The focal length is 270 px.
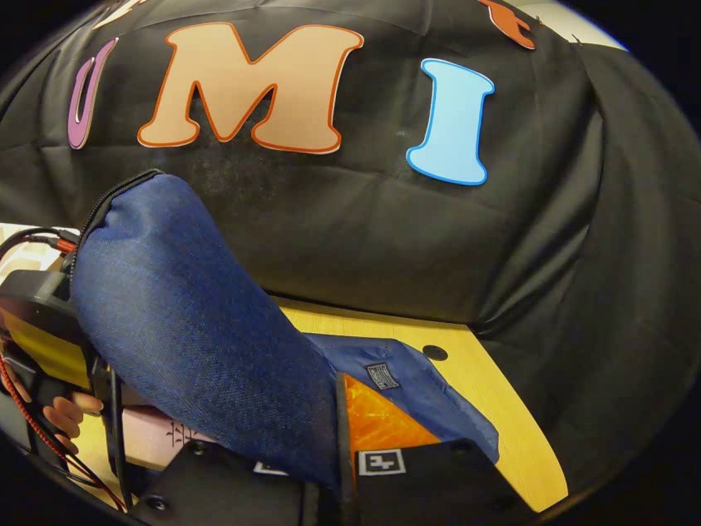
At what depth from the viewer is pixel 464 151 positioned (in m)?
0.43

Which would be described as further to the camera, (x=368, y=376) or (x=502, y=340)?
(x=502, y=340)

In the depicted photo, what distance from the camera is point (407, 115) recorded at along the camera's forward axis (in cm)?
40.2

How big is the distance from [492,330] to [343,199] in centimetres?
55.0

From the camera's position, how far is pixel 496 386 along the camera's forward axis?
39.0 centimetres

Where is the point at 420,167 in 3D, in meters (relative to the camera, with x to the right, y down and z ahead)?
(0.129, -0.195, 0.444)

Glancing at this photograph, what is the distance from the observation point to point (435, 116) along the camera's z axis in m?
0.40

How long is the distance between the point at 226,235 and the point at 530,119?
27.97 inches

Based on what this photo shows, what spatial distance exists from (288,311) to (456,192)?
1.383ft

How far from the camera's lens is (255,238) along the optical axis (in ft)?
1.53

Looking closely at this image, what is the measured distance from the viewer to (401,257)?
1.696 feet

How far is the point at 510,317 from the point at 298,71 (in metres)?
0.79

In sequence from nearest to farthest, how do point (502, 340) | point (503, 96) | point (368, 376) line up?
point (368, 376)
point (503, 96)
point (502, 340)

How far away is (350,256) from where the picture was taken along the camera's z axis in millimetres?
507

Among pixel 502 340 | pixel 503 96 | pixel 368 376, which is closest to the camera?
pixel 368 376

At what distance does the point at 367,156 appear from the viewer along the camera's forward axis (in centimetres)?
42.9

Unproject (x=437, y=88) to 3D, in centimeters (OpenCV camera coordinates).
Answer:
(17.0, -36.7, 37.8)

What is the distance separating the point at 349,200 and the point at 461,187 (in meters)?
0.22

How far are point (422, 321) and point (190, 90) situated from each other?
28.94 inches

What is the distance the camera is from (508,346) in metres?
0.64

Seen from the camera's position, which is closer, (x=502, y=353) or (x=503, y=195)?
(x=503, y=195)

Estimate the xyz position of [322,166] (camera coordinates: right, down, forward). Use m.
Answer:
(-0.046, -0.188, 0.427)

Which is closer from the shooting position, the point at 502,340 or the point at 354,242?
the point at 354,242
